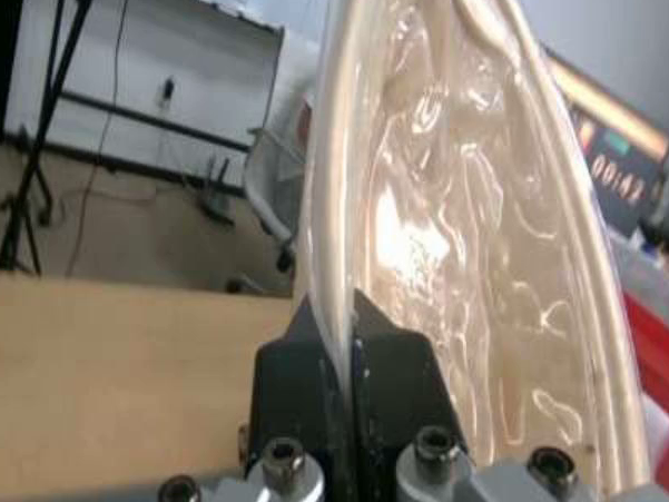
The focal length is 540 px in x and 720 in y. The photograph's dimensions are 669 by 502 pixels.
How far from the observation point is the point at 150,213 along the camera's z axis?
2.580m

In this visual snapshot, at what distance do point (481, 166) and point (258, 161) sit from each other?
1.870 meters

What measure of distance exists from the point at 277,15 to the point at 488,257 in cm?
262.6

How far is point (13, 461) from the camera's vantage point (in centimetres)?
41.1

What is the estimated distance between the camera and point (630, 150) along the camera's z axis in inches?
60.11

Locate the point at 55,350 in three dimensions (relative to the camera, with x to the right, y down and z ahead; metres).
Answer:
(-0.283, 0.075, 0.523)

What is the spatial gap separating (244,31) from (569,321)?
2812mm

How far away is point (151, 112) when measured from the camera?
271.6 centimetres

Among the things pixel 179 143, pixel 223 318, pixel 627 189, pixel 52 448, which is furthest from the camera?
pixel 179 143

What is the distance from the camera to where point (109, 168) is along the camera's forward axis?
2.700 m

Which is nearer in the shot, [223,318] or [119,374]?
[119,374]

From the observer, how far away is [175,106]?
9.097ft

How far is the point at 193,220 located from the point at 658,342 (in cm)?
260.6

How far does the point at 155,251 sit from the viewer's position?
7.672ft

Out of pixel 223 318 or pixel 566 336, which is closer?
pixel 566 336

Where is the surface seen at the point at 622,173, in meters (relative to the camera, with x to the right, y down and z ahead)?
(0.777, -0.156, 1.539)

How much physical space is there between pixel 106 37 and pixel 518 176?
260.2 centimetres

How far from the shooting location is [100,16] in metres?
2.391

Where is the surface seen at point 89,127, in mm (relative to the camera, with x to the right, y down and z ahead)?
(-1190, -451, 2558)

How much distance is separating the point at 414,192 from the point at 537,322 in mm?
55

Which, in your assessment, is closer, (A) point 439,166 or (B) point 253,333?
(A) point 439,166

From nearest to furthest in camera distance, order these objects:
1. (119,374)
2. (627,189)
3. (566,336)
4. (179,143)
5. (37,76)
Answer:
1. (566,336)
2. (119,374)
3. (627,189)
4. (37,76)
5. (179,143)

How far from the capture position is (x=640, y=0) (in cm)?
435.2
